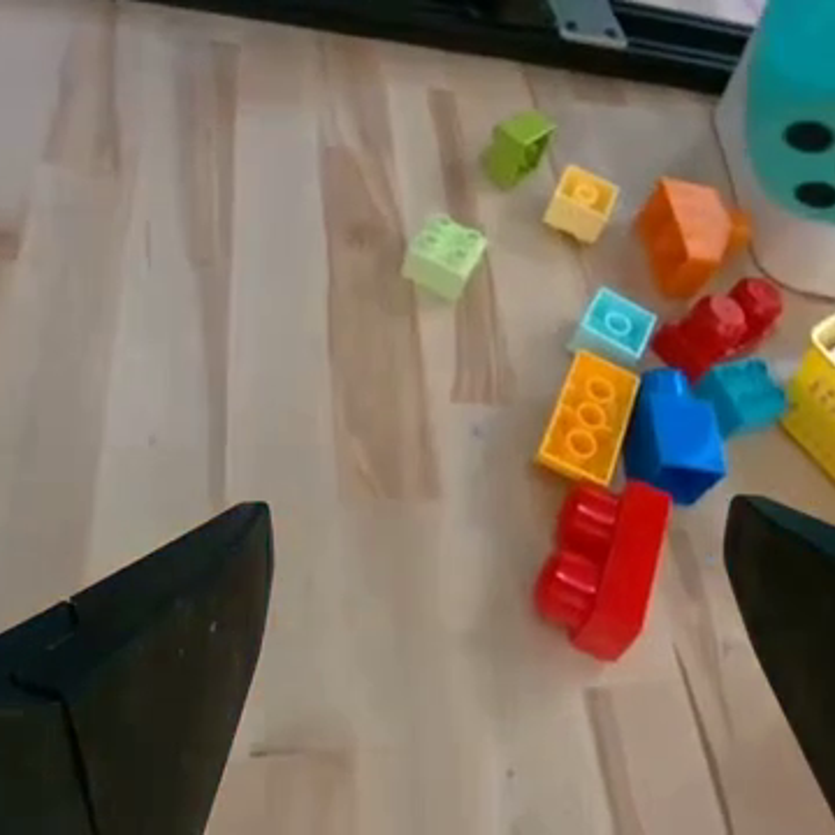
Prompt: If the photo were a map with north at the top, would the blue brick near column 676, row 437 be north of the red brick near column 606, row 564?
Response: yes

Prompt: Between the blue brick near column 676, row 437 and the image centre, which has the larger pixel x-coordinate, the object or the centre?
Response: the object

